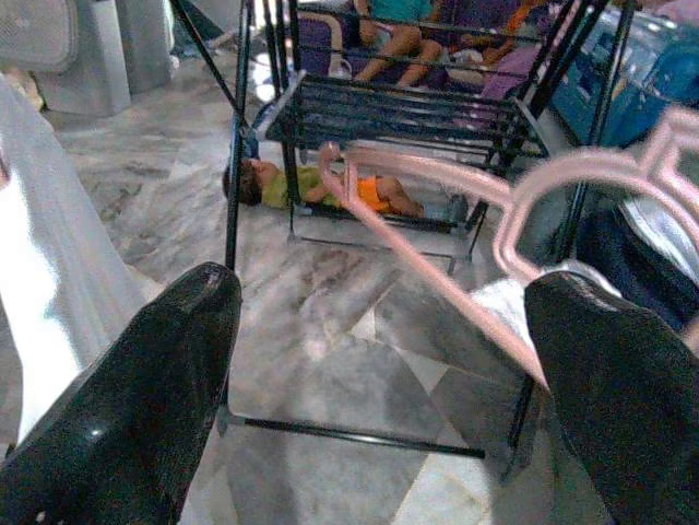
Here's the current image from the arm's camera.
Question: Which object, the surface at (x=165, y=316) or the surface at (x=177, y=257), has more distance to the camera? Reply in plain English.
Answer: The surface at (x=177, y=257), I'd say.

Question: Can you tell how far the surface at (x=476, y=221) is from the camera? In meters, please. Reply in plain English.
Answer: It's roughly 1.235 meters from the lens.

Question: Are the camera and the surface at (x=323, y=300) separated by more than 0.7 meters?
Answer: yes

